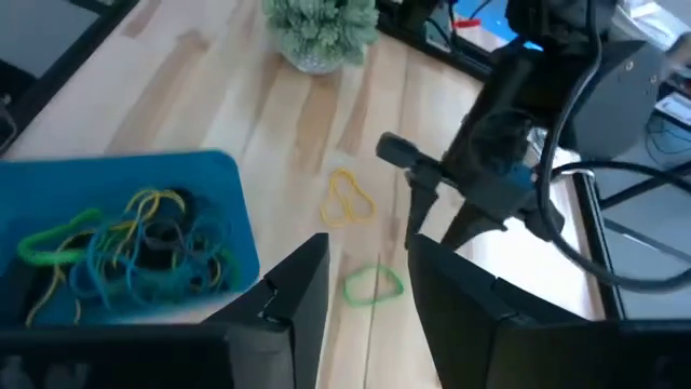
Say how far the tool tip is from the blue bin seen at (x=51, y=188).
28.8 centimetres, roughly.

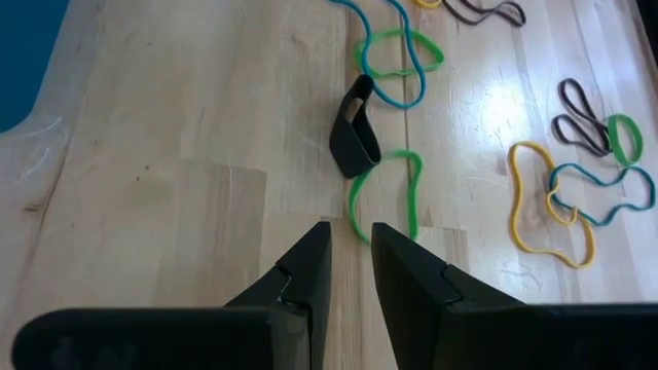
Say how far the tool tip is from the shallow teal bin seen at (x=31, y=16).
17.8 centimetres, roughly.

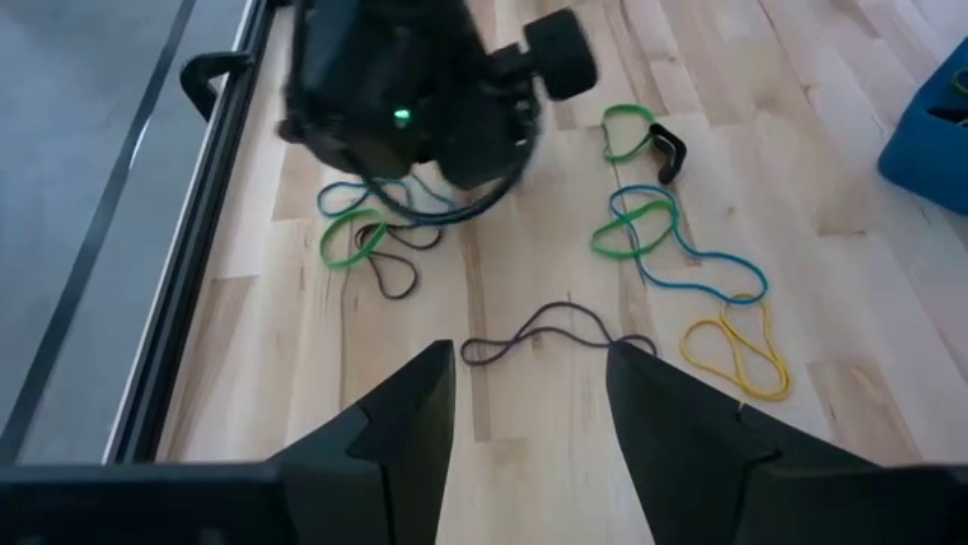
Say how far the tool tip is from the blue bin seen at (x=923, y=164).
39.0 centimetres, roughly.

